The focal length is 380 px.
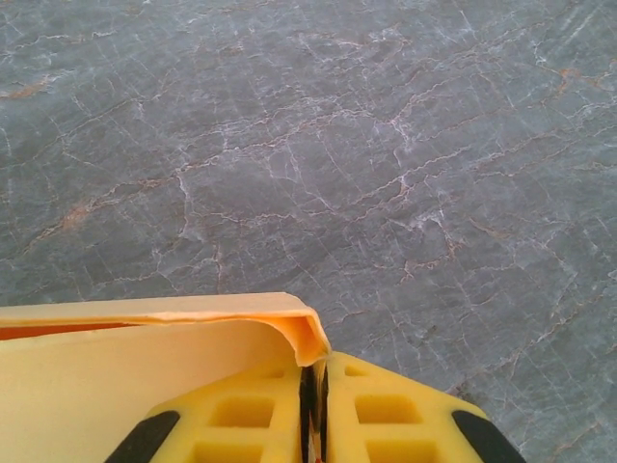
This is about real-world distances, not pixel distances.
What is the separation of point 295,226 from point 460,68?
0.182 meters

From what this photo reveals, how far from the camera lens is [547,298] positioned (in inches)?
8.71

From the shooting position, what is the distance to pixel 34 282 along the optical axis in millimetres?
198

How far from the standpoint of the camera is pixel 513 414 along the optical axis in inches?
7.69

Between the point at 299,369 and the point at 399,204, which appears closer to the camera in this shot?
the point at 299,369

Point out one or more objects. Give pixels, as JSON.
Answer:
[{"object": "paper box", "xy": [135, 362]}]

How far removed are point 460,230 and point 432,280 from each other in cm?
3.9

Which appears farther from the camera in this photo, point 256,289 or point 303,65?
point 303,65

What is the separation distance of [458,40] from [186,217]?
9.80 inches

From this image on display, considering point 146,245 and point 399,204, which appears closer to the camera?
point 146,245

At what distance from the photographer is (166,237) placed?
21.4 centimetres

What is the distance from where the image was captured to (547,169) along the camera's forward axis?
256 millimetres

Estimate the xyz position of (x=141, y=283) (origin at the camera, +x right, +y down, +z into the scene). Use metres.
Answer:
(-0.093, 0.030, 0.204)

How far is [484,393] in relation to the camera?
198mm

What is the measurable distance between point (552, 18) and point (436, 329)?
0.953ft

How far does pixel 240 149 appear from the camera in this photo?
24.0 cm

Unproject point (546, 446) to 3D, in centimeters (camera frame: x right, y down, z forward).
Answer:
(11.9, 11.1, 19.1)

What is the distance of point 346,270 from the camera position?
8.53 inches
